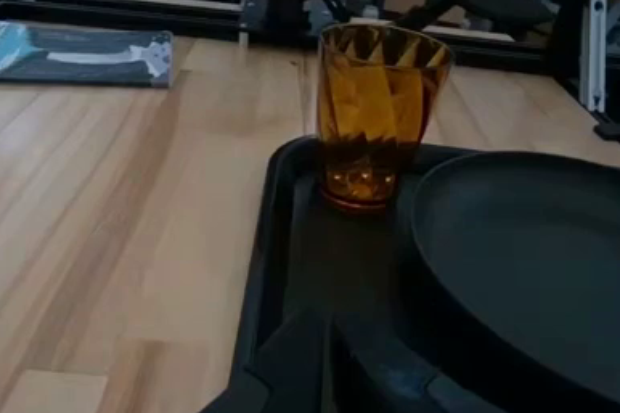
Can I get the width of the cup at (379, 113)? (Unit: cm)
About 7.6 cm
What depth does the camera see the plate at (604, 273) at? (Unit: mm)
About 374 mm
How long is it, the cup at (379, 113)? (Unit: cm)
About 13.0 cm
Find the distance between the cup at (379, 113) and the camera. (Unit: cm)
About 34.4 cm
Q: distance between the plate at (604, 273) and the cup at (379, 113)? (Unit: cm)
About 20.2 cm
